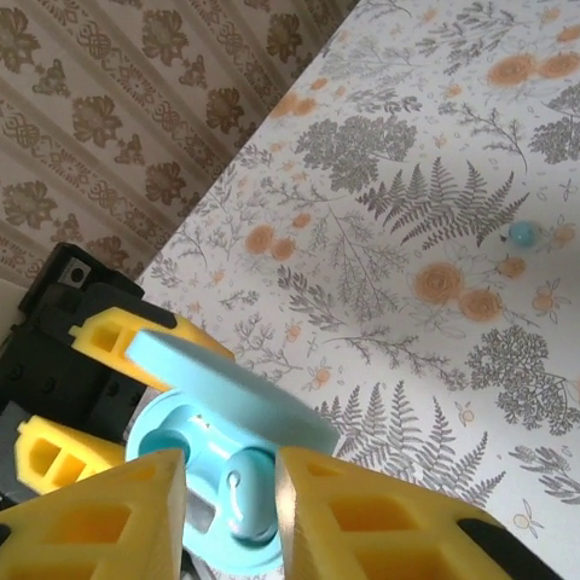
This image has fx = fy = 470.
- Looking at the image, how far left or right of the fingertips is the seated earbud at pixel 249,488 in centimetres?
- 0.5 cm to the right
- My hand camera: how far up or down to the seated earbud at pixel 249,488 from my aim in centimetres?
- 2.3 cm down
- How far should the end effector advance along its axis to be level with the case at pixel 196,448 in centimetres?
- 3.5 cm
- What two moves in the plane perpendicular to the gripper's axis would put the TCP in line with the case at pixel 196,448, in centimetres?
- 0.9 cm to the left, 2.8 cm down
